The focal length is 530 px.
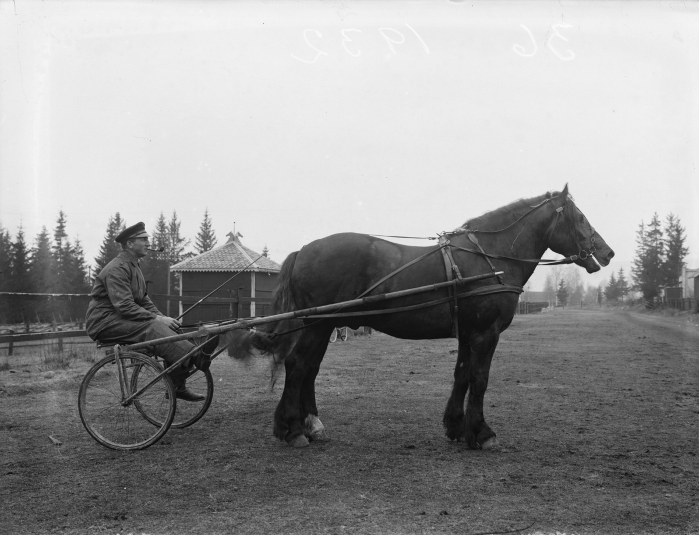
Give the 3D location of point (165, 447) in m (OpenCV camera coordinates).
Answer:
(-1.64, 1.61, 4.75)

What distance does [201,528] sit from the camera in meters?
2.97

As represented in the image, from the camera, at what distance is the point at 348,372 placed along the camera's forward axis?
9969 millimetres

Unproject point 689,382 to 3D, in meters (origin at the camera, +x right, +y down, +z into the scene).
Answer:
(5.40, 1.83, 8.45)

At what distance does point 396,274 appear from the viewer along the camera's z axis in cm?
500

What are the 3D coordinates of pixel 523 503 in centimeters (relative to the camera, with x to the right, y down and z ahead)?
(111, 150, 338)

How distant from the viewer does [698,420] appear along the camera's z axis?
19.2ft

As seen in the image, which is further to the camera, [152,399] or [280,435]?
[152,399]

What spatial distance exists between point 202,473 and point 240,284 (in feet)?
72.2

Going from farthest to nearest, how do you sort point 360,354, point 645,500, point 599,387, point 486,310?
point 360,354, point 599,387, point 486,310, point 645,500

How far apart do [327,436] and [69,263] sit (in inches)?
1762

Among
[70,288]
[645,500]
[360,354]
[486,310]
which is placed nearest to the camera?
[645,500]

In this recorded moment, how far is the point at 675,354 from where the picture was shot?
1277 centimetres

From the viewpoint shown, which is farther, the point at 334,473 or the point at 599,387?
the point at 599,387

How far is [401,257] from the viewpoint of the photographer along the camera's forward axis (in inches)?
201

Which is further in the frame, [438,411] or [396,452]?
[438,411]

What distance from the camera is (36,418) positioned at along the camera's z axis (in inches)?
236

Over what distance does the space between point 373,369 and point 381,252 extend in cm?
567

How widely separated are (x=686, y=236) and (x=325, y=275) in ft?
186

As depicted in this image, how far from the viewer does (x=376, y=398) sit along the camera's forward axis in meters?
7.29

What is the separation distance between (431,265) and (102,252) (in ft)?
169

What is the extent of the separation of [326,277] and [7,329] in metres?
13.2

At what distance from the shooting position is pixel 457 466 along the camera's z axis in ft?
13.9
